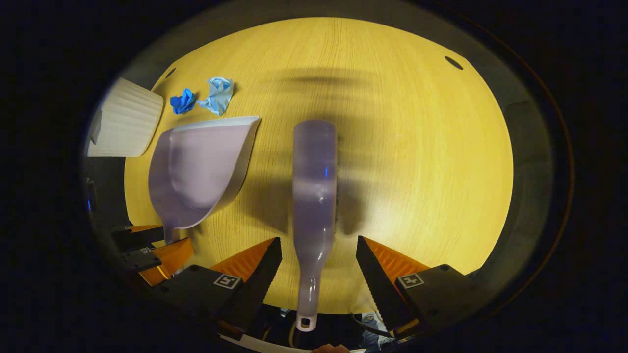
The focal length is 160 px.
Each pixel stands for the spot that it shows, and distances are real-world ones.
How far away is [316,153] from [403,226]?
5.60 inches

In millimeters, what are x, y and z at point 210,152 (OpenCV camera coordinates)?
(-147, -44, 182)

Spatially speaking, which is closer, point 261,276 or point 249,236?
point 261,276

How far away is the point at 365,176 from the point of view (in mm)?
164

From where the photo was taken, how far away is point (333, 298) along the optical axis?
0.177 meters

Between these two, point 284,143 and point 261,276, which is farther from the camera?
point 284,143

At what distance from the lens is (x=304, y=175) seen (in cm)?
12.7

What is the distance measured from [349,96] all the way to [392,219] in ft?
0.563

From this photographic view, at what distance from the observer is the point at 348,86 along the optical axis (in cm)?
15.7

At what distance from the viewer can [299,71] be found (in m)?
0.162

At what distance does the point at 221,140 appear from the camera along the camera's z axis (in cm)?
17.9

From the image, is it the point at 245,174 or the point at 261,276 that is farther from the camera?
the point at 245,174

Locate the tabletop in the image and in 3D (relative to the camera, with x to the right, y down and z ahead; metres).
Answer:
(417, 147), at (0.121, -0.045, 0.154)

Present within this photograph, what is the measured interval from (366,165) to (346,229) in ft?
0.276

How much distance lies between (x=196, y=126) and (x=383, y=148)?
27.1 cm

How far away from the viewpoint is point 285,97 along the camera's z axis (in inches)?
6.58

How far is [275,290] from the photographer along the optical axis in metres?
0.188

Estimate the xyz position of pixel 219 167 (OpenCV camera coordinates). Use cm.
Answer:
(-12.9, -1.9, 18.2)
